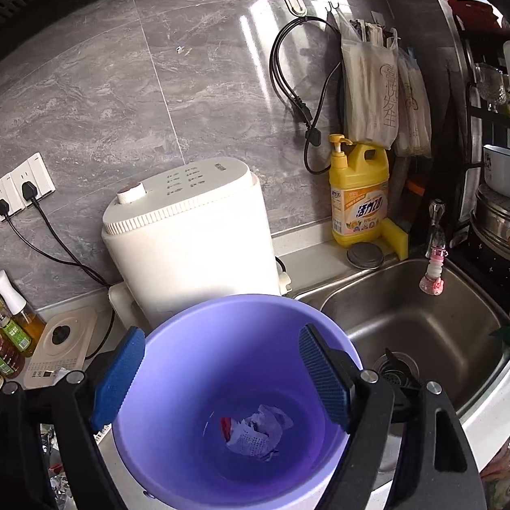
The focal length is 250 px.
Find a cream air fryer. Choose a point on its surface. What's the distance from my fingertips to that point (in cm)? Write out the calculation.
Where the fingertips would meet: pixel (222, 329), depth ≈ 12.9 cm
Cream air fryer: pixel (185, 236), depth ≈ 24.9 cm
Forward = object depth - fingertip depth = 24.9 - 12.9 = 12.0 cm
Right of the fingertips ≈ -3.6 cm
Down from the fingertips ≈ -6.1 cm
Total distance = sqrt(forward^2 + right^2 + down^2) = sqrt(12.0^2 + (-3.6)^2 + (-6.1)^2) = 13.9 cm
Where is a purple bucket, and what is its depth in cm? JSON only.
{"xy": [226, 357], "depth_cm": 26.5}
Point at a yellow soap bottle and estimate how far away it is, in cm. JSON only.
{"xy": [357, 179], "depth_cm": 41.0}
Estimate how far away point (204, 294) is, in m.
0.286
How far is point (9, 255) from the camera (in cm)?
44.6
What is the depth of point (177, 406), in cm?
24.0
